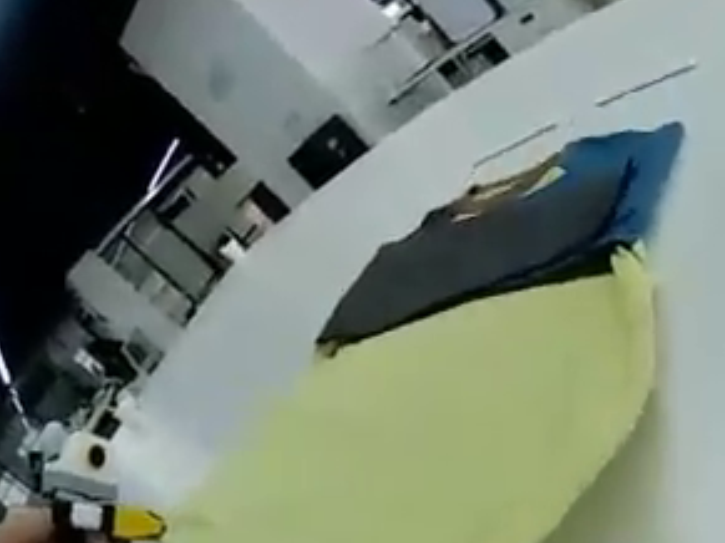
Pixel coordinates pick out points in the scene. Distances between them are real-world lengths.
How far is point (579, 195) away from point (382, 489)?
24.6 cm

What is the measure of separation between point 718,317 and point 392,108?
2.858m

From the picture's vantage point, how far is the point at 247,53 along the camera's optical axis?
2844 millimetres

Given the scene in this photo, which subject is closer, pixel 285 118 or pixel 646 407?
pixel 646 407

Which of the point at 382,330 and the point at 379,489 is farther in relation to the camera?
the point at 382,330

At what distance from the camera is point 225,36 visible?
9.303ft

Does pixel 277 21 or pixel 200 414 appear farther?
pixel 277 21

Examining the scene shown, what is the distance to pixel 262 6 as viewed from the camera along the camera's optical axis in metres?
2.681

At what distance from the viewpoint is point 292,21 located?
274.4 centimetres

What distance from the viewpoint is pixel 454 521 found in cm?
19.7

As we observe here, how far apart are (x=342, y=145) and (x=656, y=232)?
2681 mm

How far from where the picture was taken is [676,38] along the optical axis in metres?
0.503

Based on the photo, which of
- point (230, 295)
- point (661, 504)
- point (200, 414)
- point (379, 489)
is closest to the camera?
point (661, 504)

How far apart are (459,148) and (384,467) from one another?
1.935 ft

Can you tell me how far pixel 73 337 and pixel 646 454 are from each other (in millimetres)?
6518

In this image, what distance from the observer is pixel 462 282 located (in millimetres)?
377

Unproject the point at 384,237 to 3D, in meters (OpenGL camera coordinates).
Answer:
(0.028, 0.043, -0.678)

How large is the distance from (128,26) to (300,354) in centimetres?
353.3

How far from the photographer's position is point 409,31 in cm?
244.9

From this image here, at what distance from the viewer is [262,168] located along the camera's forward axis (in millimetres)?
3443

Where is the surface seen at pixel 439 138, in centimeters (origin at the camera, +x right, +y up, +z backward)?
(13.1, 24.1, -91.7)

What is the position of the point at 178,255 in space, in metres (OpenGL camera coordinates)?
(-2.262, 0.262, -6.205)

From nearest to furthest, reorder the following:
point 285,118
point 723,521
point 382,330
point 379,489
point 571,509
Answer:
point 723,521 → point 571,509 → point 379,489 → point 382,330 → point 285,118
